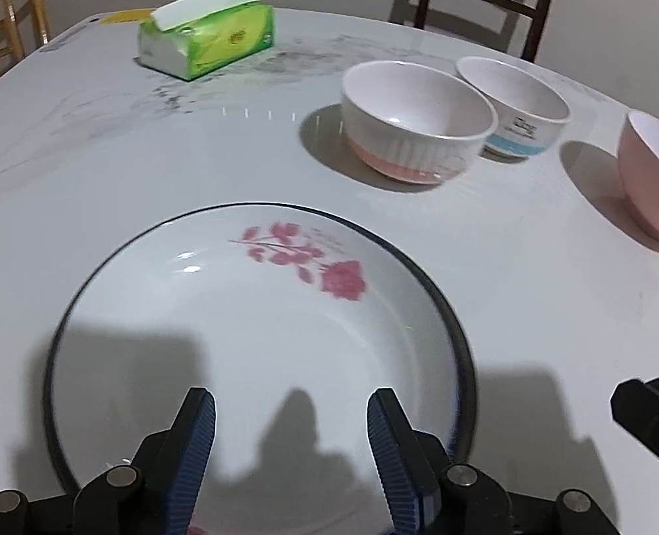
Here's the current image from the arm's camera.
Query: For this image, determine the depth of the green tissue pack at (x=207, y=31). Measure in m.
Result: 0.35 m
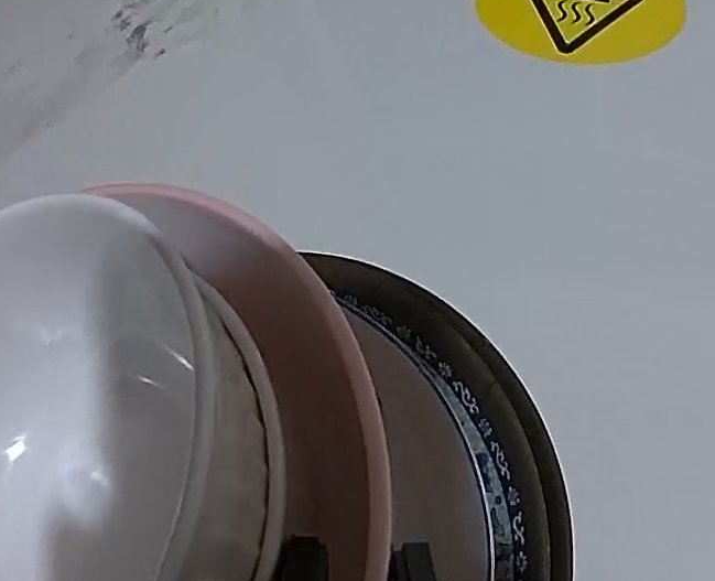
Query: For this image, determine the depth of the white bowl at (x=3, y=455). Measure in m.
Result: 0.15 m
